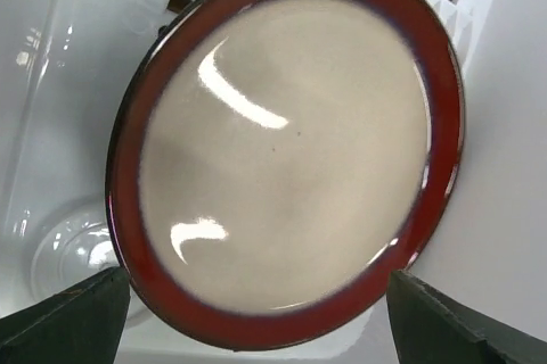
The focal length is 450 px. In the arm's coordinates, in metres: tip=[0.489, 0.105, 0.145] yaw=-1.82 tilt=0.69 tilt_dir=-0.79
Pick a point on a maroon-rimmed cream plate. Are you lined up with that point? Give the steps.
Maroon-rimmed cream plate: at (286, 143)
Spot straight below the gripper: (197, 212)
Gap right in the image ≈ 0.049 m
Gap up in the image ≈ 0.032 m
Image right, in the arm's axes = (cos(yaw), sin(yaw)) = (cos(-1.82), sin(-1.82)) = (-0.247, -0.969)
Image up, in the arm's axes = (-sin(yaw), cos(yaw)) = (0.969, -0.247)
Move = gap right × image right + gap up × image up = 0.049 × (-0.247, -0.969) + 0.032 × (0.969, -0.247) = (0.019, -0.055) m
New position = tip + move = (0.489, 0.105) + (0.019, -0.055) = (0.508, 0.050) m
Length of the move = √(0.019² + (-0.055)²) = 0.058 m
Lined up (within 0.02 m)? 0.058 ≥ 0.02, so no
